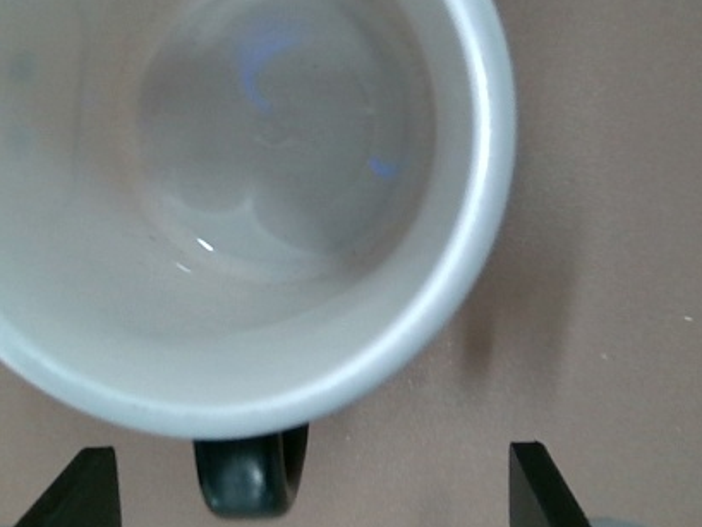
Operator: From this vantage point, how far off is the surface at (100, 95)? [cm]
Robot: 16.4 centimeters.
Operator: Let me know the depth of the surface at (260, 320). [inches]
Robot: 5.6 inches.
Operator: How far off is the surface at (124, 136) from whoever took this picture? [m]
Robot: 0.176 meters.
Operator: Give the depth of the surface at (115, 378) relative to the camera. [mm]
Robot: 106 millimeters.
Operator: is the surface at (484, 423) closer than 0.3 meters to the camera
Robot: Yes.
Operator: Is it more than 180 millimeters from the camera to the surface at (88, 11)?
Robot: No.
